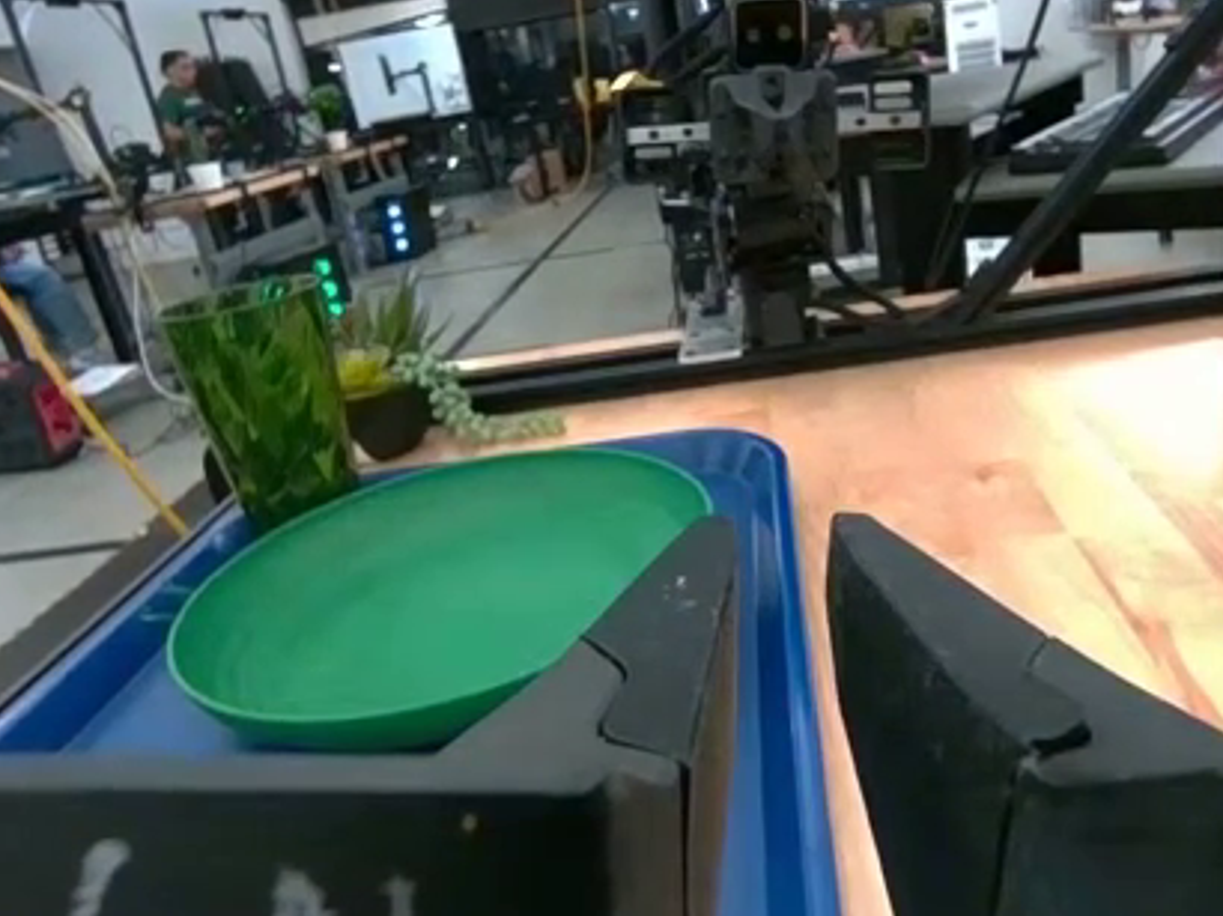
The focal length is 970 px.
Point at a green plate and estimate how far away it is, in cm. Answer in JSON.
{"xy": [392, 610], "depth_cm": 48.3}
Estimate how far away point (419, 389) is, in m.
0.706
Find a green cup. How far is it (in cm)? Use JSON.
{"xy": [246, 332], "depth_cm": 51.1}
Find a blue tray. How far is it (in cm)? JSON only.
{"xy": [105, 705], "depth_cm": 44.8}
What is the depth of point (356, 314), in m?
0.745
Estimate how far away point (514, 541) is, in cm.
52.9
